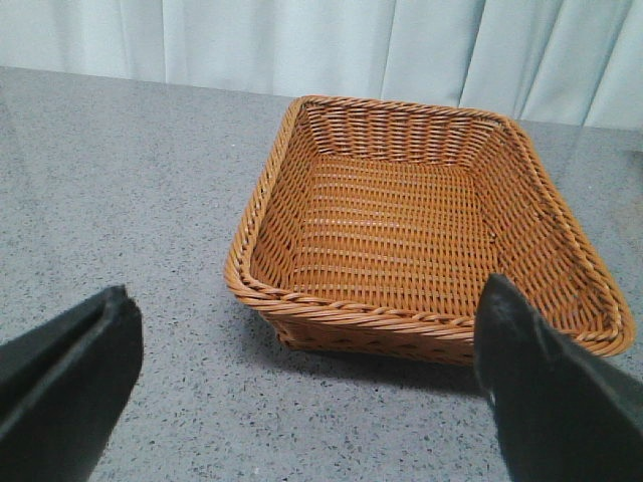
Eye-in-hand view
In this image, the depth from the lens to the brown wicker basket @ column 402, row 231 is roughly 43.5 centimetres.
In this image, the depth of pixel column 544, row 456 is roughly 8.0 centimetres.
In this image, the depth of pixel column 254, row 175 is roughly 52.1 centimetres.
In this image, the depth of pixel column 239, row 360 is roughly 31.8 centimetres.
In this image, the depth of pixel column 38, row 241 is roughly 40.2 centimetres.
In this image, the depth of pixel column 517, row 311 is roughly 8.8 centimetres.
